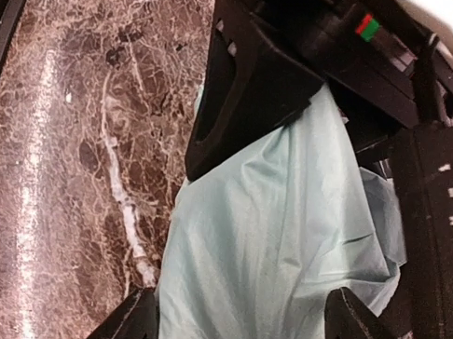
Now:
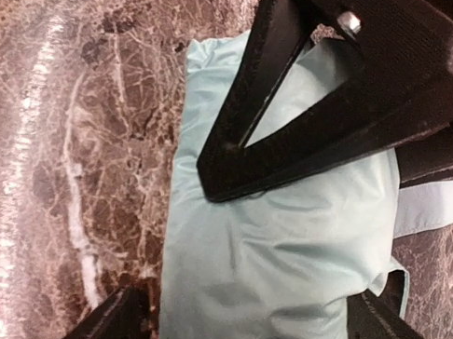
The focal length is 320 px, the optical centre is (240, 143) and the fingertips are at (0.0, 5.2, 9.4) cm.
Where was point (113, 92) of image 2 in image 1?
[134, 84]
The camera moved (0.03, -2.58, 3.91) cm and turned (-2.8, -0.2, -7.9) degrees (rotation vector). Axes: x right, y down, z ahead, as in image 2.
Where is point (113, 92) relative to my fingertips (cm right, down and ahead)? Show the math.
Same point in image 1: (134, 84)
Lens distortion: too large to triangulate
Depth by eye ≈ 11.7 cm
Right of the camera ≈ -4.9 cm
Down from the camera ≈ -2.0 cm
From the fingertips = (right, down, depth) − fingertips = (-4.9, -2.0, 11.7) − (0.0, 5.2, 9.4) = (-4.9, -7.2, 2.3) cm
Would the fingertips close on that exact spot? no
